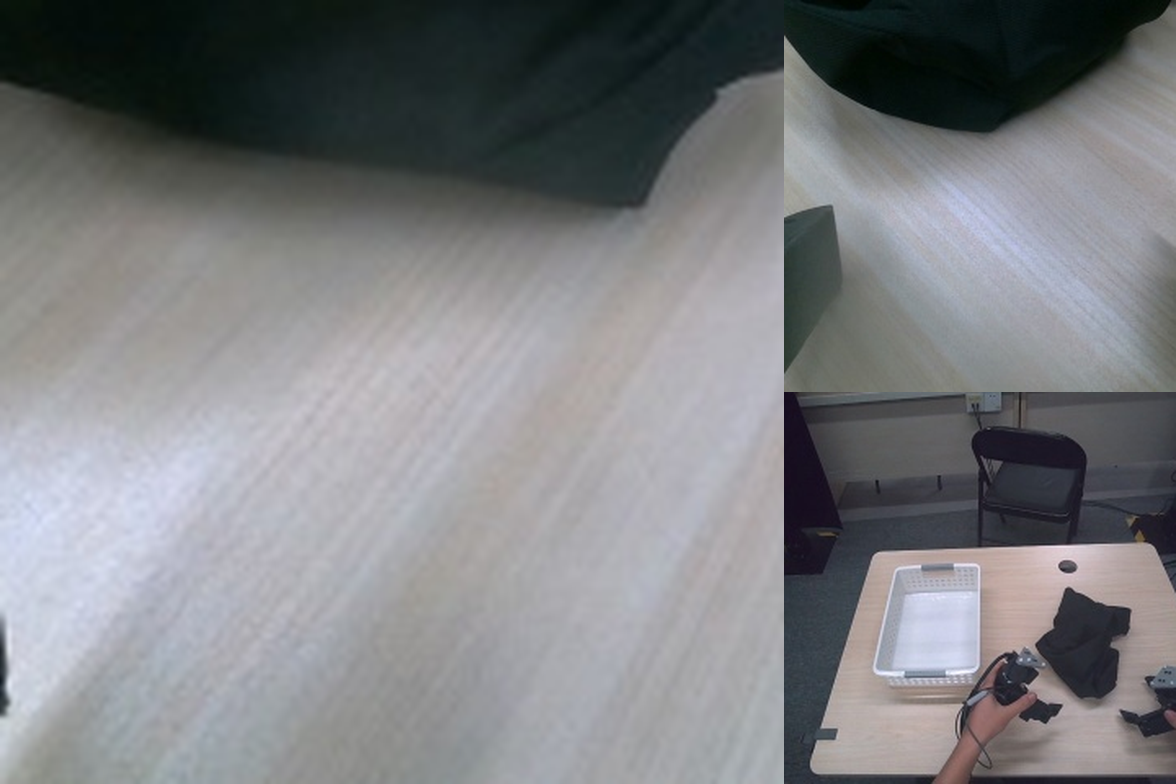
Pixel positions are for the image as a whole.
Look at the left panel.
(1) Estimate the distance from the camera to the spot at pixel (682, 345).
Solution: 169 mm
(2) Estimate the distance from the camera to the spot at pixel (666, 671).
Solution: 147 mm
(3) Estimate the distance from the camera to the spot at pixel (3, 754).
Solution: 125 mm
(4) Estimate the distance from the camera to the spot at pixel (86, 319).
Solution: 150 mm
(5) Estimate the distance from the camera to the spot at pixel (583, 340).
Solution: 166 mm
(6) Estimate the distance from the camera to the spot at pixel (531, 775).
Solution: 137 mm
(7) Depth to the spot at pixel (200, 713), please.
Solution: 132 mm
